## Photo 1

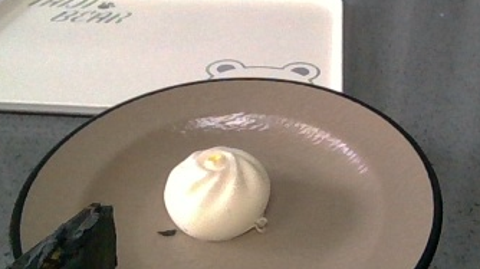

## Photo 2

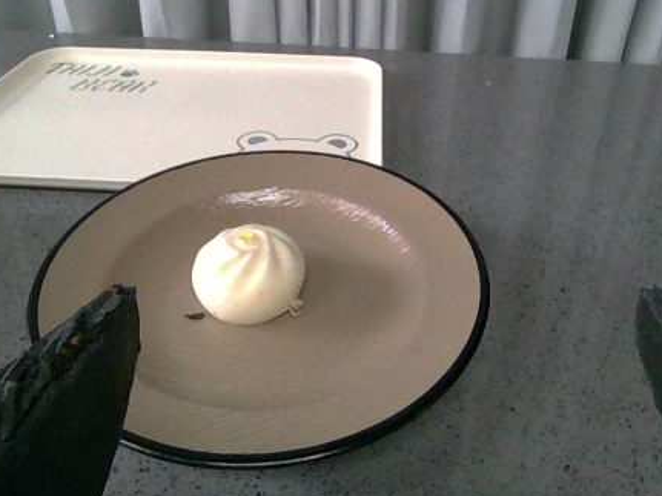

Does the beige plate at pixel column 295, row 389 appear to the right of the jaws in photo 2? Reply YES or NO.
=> NO
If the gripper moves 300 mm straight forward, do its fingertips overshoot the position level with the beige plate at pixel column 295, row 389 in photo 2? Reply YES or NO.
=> YES
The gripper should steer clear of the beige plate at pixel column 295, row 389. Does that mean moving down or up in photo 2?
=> Up
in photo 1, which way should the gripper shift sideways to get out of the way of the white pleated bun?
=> Right
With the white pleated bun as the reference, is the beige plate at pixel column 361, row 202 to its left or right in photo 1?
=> Right
